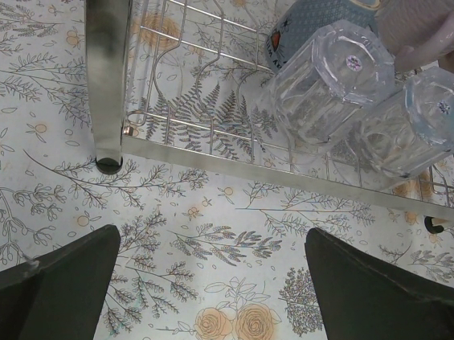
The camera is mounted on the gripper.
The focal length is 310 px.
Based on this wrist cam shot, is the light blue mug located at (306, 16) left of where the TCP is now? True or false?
False.
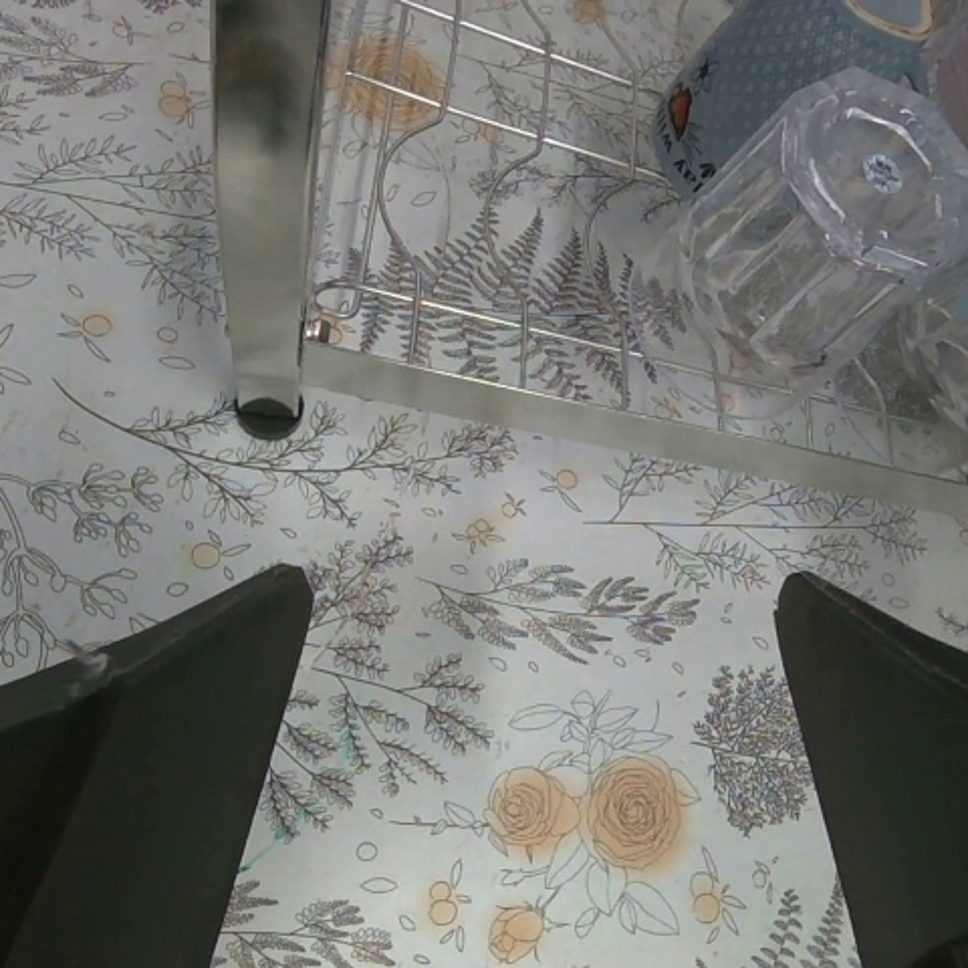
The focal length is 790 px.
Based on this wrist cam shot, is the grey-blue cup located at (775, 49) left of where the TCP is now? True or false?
False.
